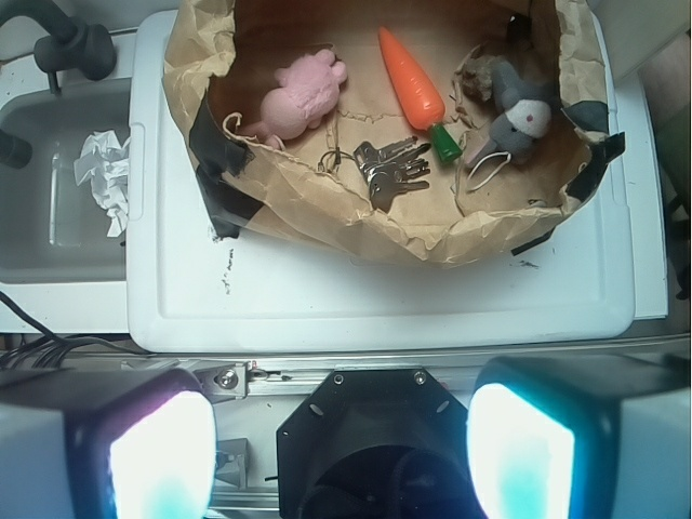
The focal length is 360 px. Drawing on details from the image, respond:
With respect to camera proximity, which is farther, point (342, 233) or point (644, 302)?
point (644, 302)

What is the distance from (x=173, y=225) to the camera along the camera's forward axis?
0.289 metres

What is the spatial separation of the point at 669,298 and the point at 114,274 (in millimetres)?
473

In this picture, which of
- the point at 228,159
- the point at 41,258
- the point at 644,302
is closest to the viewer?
the point at 228,159

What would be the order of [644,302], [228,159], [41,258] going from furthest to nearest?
[41,258] > [644,302] > [228,159]

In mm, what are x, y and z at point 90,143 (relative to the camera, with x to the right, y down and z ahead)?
(-221, -112, 315)

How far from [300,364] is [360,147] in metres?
0.177

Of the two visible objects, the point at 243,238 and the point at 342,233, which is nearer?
the point at 342,233

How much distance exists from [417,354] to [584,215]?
174 millimetres

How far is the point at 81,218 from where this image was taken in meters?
0.329

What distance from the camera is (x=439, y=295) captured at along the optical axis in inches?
10.84

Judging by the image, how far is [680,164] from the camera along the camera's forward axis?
27.3 cm

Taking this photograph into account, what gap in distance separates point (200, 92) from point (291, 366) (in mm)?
199

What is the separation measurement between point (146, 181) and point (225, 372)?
169 millimetres

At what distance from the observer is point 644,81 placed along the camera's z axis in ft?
0.915

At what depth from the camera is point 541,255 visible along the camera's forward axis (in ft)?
0.898

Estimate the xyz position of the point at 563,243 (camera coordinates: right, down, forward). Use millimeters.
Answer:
(185, -17, 273)

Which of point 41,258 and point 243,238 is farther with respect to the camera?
point 41,258

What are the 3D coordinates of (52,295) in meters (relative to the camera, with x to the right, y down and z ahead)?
(-0.244, 0.027, 0.299)

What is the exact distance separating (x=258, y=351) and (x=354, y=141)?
0.603 ft

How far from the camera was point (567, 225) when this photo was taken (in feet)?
0.900

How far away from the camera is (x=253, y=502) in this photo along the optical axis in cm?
27.0

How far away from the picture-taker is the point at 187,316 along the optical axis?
0.933 ft
